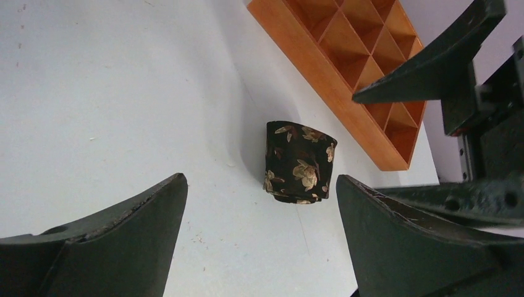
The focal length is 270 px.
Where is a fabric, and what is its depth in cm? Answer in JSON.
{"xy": [301, 146], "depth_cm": 27.1}
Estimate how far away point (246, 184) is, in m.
0.302
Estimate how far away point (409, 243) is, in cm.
7.5
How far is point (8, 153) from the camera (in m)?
0.188
